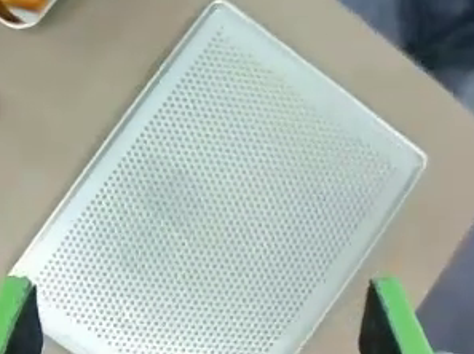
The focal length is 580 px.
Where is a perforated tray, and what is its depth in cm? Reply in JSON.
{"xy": [222, 216], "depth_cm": 61.6}
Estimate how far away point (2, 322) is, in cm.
11.7
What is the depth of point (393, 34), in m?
1.591
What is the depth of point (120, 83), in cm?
61.4
